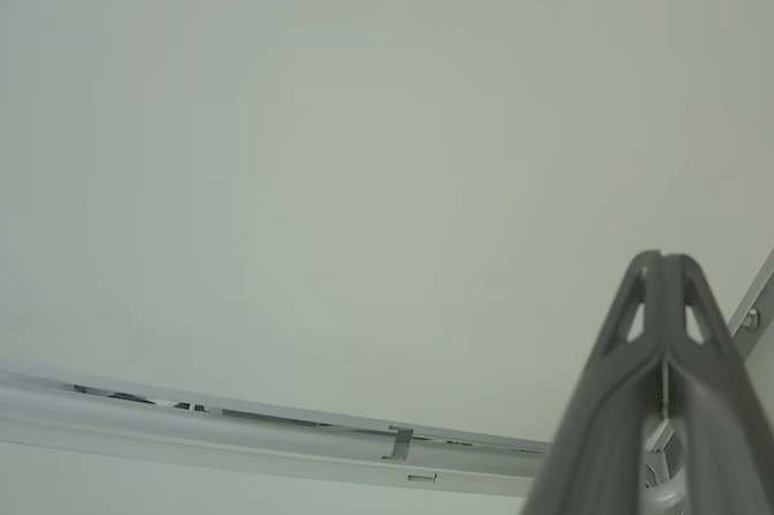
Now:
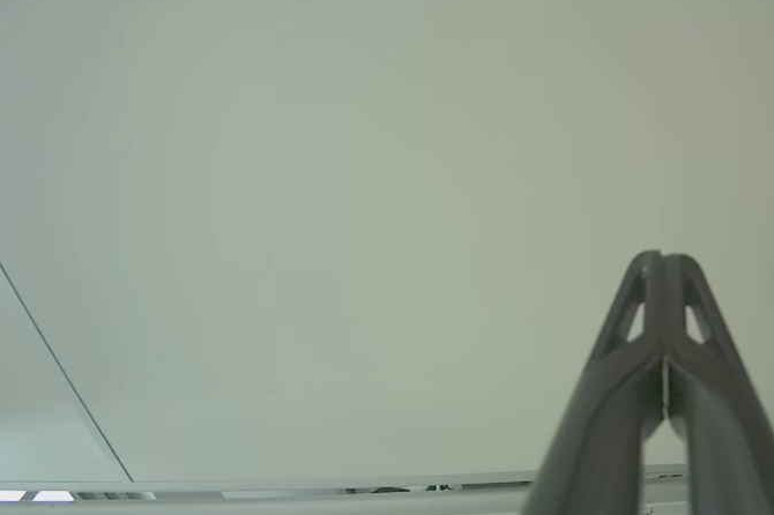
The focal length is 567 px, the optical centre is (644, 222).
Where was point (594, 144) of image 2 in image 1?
[486, 86]
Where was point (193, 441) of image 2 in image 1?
out of view
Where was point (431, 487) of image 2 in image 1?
[182, 405]
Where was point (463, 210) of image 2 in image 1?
[317, 111]
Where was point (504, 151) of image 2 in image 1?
[384, 61]
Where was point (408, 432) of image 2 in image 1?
[180, 341]
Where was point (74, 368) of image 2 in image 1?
out of view
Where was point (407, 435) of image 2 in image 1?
[177, 344]
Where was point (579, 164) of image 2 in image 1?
[463, 101]
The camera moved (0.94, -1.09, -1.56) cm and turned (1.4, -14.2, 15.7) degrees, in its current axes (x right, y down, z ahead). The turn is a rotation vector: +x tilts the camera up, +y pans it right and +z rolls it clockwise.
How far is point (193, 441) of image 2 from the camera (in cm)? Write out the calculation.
In image 1: out of view, so can't triangulate
Depth by eye ≈ 78.5 cm
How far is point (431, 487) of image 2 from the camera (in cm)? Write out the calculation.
In image 1: (182, 405)
Lens distortion: too large to triangulate
Depth by eye ≈ 85.3 cm
